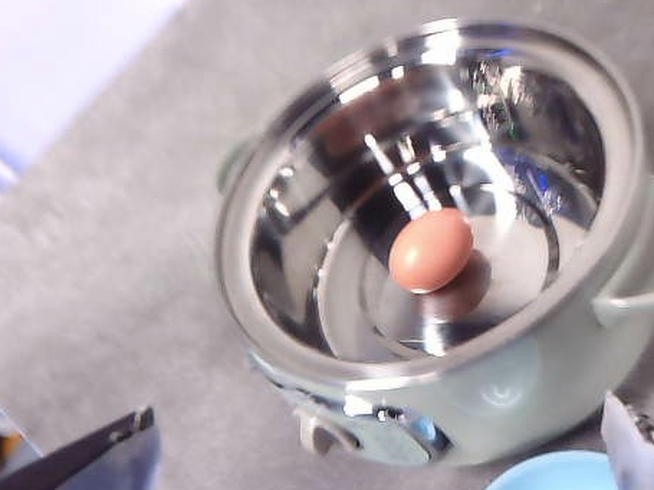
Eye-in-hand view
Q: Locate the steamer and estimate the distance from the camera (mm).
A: (492, 388), 290 mm
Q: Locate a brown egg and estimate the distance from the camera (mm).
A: (430, 249), 377 mm
